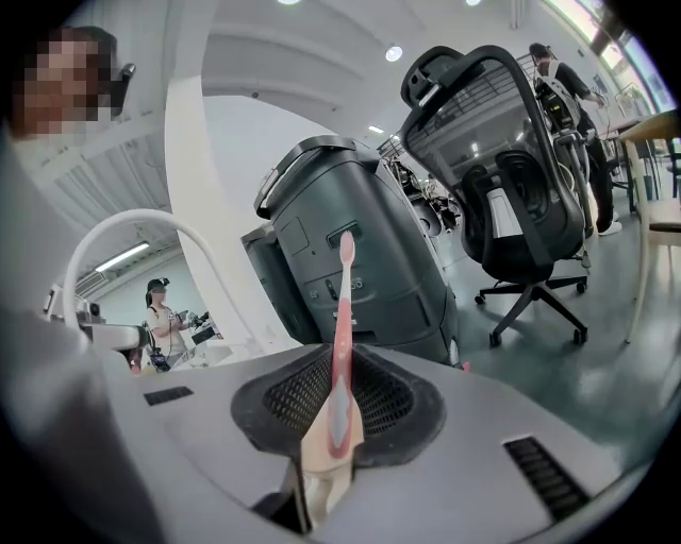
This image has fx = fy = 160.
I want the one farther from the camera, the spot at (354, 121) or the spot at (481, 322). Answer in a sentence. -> The spot at (354, 121) is the more distant one.
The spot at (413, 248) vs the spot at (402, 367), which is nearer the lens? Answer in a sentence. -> The spot at (402, 367) is closer.
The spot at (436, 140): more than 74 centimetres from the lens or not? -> no
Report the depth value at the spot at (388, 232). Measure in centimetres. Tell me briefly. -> About 46.2 centimetres from the camera.
